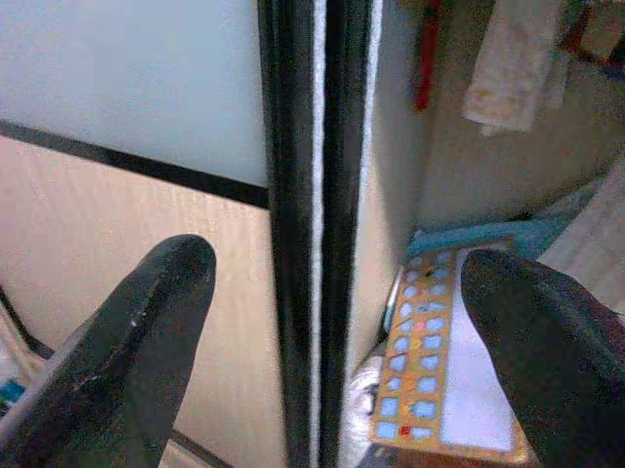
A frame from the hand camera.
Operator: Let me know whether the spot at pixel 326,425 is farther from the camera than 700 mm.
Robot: no
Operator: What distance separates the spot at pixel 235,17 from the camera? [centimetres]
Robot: 27.8 cm
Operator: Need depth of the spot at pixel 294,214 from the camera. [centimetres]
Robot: 33.9 cm
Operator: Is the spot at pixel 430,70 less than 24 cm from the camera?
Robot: no
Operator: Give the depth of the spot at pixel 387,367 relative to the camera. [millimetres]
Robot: 664 mm
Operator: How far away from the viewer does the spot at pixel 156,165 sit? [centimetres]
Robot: 40.9 cm
